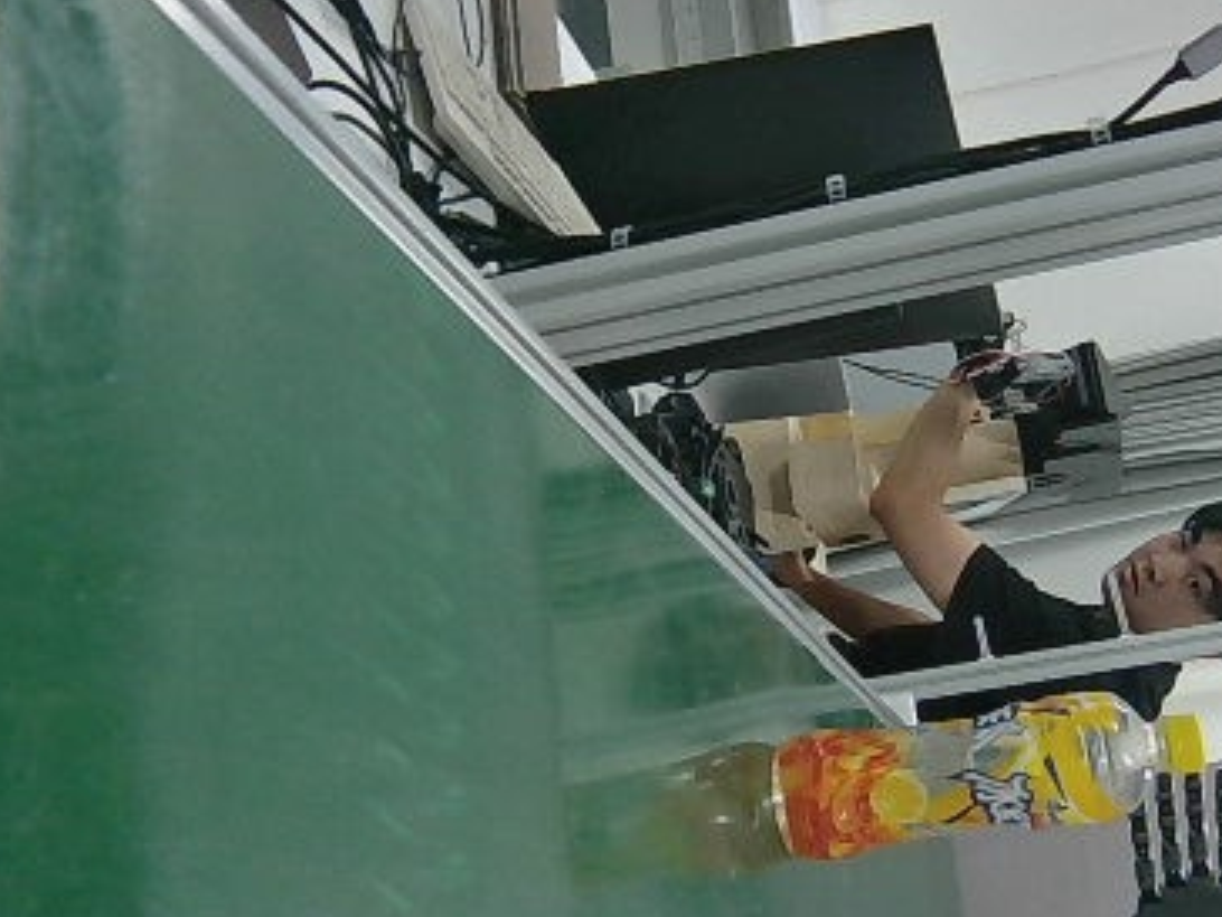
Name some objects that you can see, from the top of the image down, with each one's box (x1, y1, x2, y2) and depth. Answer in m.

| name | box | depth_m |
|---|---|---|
| white keyboard | [406, 0, 601, 235] | 1.261 |
| black computer monitor | [527, 27, 960, 228] | 1.214 |
| yellow drink bottle | [772, 692, 1209, 860] | 0.833 |

